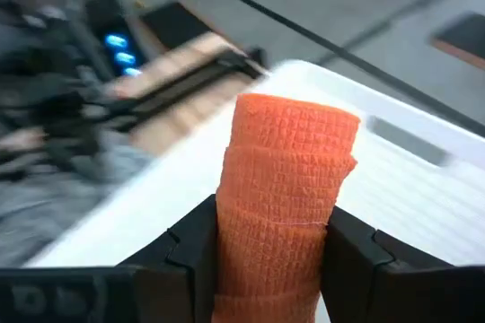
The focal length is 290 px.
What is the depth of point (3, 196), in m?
0.43
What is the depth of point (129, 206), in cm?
26.7
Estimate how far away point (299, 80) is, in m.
0.34
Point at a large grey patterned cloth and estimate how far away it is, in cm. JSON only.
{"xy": [14, 215], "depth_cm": 41.2}
